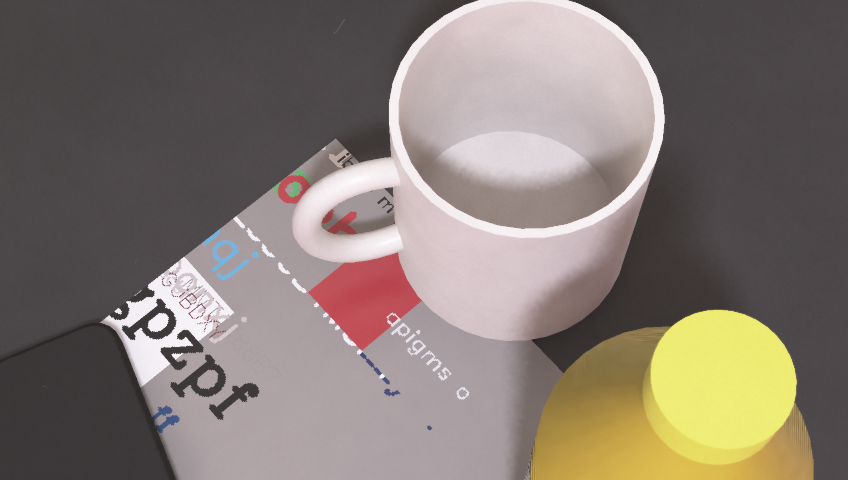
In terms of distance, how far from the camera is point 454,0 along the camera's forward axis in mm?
586

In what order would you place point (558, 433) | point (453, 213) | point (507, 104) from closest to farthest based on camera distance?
1. point (558, 433)
2. point (453, 213)
3. point (507, 104)

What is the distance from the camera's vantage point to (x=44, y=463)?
50.3 cm

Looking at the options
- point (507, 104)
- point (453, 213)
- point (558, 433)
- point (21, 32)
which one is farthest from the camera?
point (21, 32)

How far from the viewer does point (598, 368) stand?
35.1 cm

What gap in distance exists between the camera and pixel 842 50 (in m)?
0.576

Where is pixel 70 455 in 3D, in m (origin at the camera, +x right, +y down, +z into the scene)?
(-0.124, 0.075, 0.504)

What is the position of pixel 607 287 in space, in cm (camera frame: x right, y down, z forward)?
(6.7, 1.7, 52.4)

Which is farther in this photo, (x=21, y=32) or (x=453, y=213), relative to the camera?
(x=21, y=32)

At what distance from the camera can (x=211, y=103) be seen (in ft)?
1.865

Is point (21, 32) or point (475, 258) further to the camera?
point (21, 32)

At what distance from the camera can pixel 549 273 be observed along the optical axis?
46.9cm

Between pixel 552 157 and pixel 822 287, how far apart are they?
0.112m

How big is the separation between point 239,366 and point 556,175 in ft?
0.458

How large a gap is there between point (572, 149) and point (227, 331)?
14.8 cm

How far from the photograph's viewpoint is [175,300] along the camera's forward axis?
1.756ft

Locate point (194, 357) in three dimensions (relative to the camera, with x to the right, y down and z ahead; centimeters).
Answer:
(-8.4, 4.3, 52.7)

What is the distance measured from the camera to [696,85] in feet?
1.872

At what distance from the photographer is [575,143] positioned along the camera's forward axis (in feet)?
1.799

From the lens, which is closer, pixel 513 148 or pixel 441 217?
pixel 441 217

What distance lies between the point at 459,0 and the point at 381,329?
0.145 meters

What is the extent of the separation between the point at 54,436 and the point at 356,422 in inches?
4.18

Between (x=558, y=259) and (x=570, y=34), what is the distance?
0.080 meters
